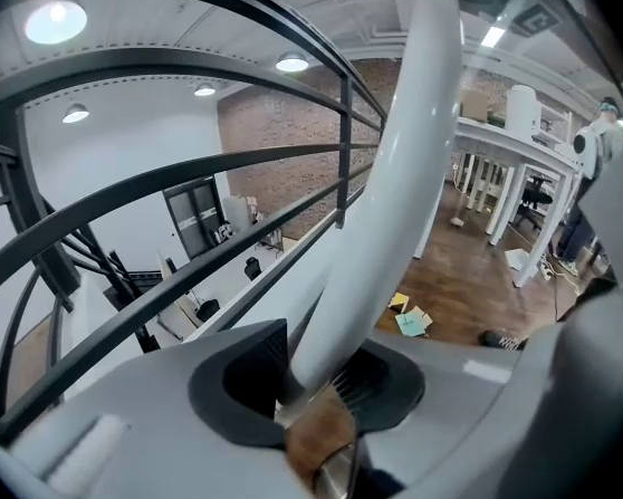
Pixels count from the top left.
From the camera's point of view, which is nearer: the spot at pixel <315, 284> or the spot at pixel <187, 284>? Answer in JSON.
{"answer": "spot at pixel <187, 284>"}

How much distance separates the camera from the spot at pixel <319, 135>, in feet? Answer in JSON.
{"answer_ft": 10.9}

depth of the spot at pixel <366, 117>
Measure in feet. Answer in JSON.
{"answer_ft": 9.0}

